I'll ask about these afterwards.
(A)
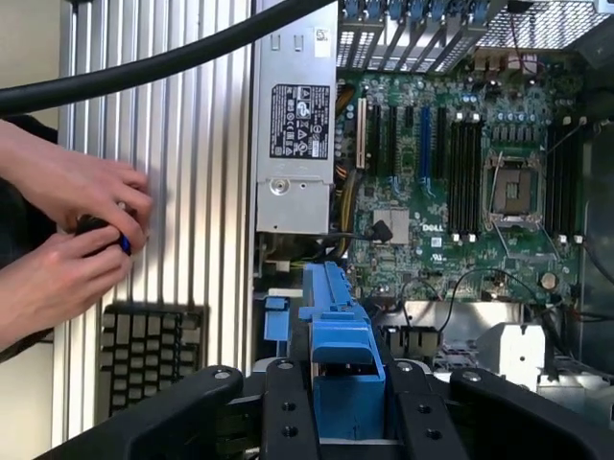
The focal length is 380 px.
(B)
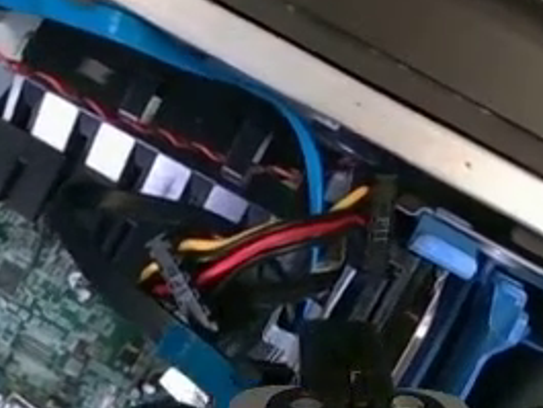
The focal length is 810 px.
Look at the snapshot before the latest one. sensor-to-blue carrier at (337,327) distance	117 mm
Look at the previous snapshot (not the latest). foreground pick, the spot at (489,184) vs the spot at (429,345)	the spot at (429,345)
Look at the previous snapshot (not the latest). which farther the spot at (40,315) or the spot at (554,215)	the spot at (554,215)
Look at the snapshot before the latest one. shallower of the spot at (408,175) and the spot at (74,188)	the spot at (74,188)
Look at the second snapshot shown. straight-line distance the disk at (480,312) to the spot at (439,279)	35 mm
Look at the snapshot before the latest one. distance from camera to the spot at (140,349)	464 mm
